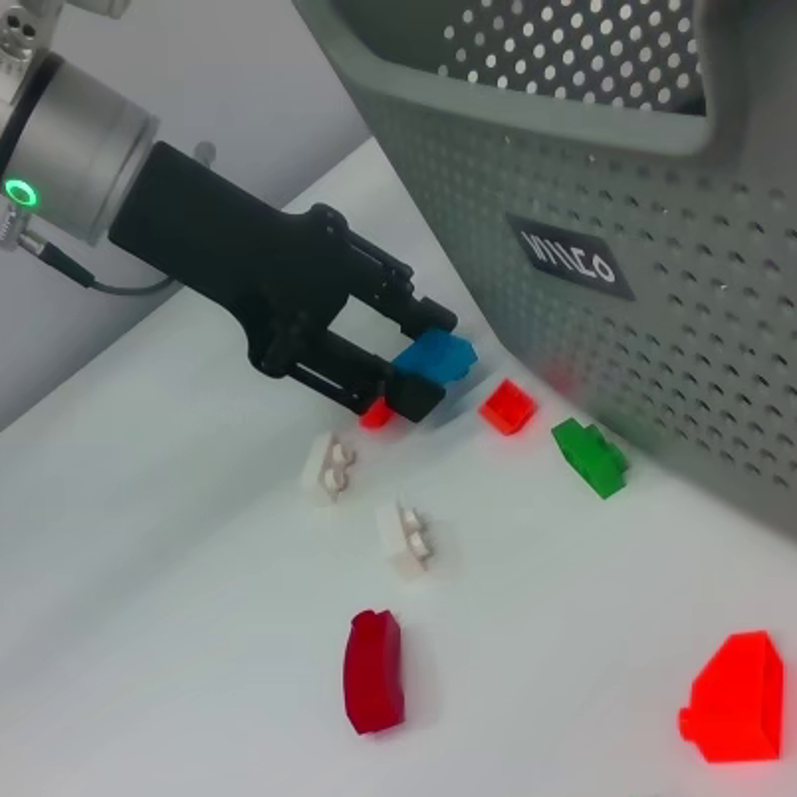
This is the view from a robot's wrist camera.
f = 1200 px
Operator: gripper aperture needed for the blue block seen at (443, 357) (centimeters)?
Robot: 2.6 centimeters
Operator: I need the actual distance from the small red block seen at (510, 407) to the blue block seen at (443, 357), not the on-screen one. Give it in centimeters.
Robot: 4.4 centimeters
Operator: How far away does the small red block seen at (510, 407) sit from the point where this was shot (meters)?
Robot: 0.476 meters
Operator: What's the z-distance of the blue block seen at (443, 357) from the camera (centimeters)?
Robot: 50.6 centimeters
